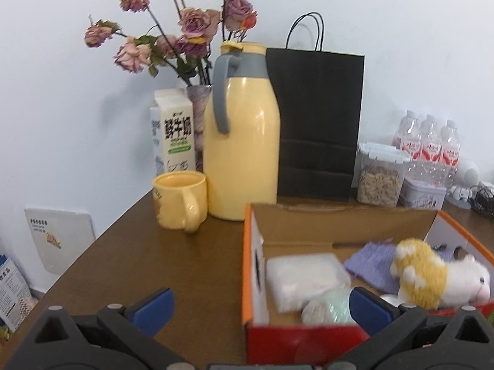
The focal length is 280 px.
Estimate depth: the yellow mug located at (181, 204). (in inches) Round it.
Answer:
17 in.
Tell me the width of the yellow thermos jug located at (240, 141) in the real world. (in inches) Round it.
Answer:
5 in.
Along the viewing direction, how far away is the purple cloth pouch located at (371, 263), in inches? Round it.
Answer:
14 in.
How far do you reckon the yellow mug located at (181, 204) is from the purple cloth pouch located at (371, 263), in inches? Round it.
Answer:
12 in.
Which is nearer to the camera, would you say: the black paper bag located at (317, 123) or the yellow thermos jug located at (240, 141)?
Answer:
The yellow thermos jug.
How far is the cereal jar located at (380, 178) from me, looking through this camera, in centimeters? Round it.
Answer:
55 cm.
